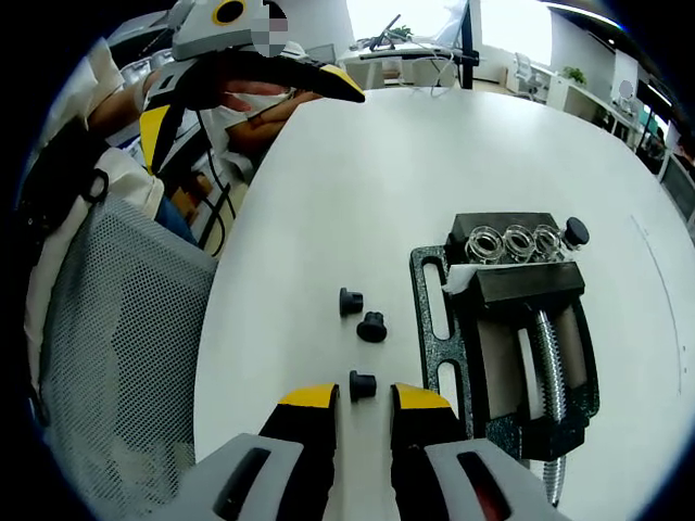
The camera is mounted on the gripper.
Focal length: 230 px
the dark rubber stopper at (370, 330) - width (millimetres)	16
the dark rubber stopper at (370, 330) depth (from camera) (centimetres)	13.3
